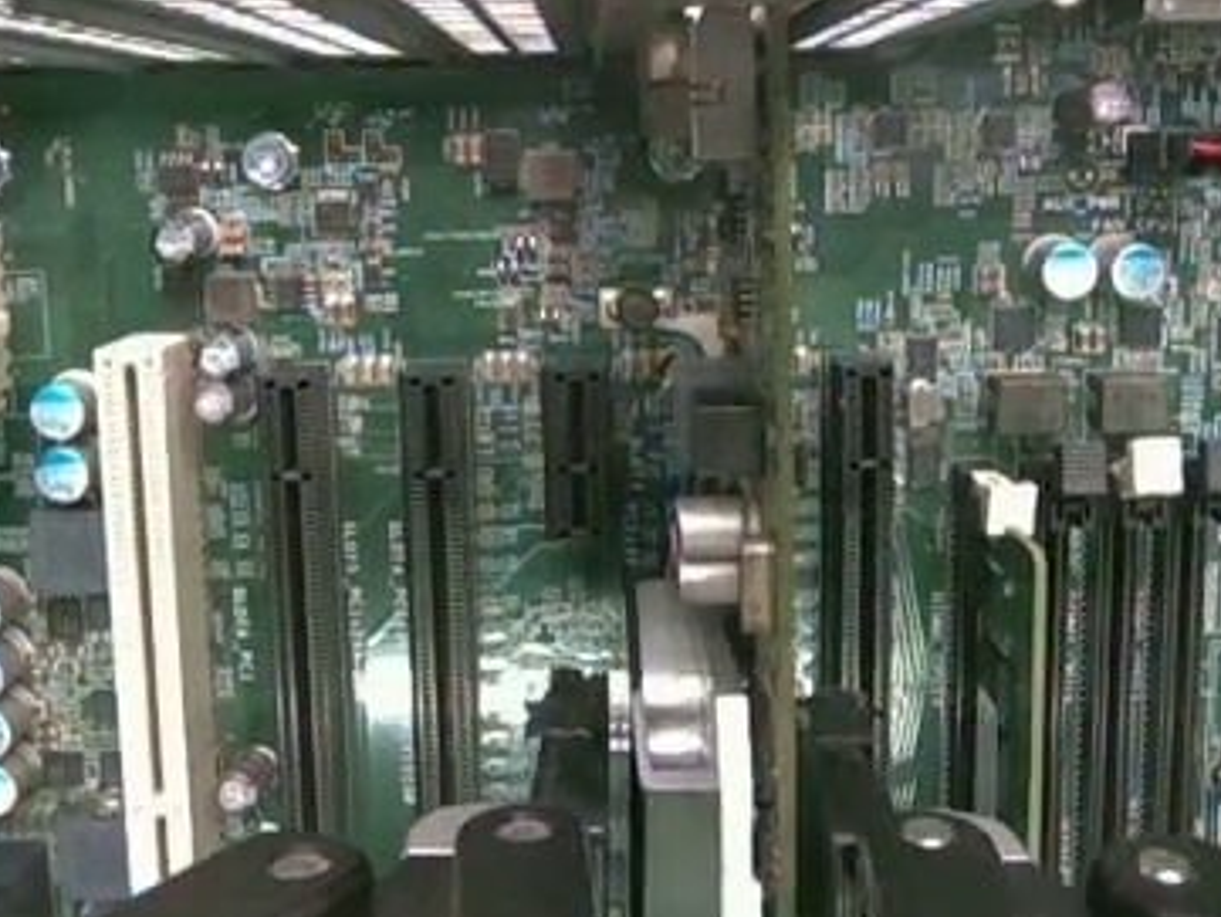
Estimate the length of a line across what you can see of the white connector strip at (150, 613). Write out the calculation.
Real size ≈ 1.3 cm
Opposite edges: (114, 615), (209, 610)
Size in the image = √((209 - 114)² + (615 - 610)²) = 95 px
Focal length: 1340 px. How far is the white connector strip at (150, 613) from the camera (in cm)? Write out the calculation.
Depth = focal length · real size / size in the image = 1340 · 1.3 / 95 = 18.3 cm
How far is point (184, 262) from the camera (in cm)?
19.0
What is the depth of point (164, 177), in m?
0.192
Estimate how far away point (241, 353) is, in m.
0.189
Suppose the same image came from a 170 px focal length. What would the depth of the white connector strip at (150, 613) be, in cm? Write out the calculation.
Depth = focal length · real size / size in the image = 170 · 1.3 / 95 = 2.3 cm
